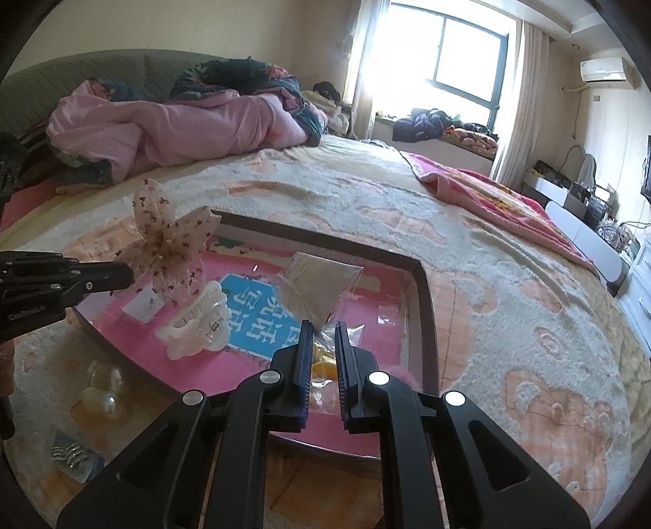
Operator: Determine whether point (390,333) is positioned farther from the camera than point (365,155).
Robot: No
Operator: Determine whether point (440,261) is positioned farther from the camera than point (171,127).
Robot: No
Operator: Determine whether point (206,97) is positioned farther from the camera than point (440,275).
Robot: Yes
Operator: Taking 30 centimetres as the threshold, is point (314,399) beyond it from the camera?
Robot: No
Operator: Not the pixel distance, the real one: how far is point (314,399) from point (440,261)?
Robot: 30.5 centimetres
